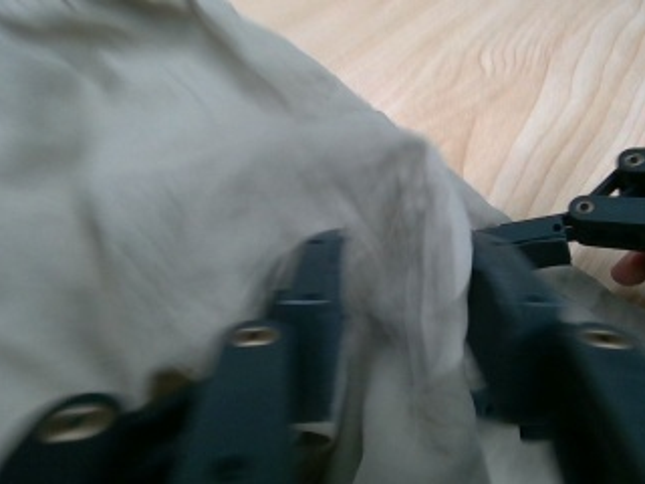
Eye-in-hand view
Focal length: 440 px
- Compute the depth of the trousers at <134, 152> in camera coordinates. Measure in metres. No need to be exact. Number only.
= 0.18
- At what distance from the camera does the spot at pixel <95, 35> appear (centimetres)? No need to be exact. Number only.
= 20
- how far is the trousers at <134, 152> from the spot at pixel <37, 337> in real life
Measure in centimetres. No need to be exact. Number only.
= 8
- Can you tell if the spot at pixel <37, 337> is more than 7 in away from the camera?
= No
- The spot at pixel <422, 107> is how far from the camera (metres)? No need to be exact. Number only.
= 0.21
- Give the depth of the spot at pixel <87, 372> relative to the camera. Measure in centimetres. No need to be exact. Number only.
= 13
